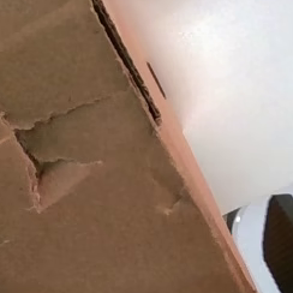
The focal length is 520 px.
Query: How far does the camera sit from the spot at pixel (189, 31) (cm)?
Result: 33.8 centimetres
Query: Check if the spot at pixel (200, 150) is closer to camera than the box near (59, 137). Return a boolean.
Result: False
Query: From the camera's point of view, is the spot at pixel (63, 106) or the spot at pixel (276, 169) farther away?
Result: The spot at pixel (276, 169)
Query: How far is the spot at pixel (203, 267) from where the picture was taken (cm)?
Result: 11.8 centimetres
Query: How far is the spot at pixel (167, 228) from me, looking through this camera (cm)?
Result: 11.2 centimetres
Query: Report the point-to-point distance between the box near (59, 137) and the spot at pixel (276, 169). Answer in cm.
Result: 30.2 centimetres
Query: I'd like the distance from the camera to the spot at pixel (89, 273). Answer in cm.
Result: 11.3 centimetres
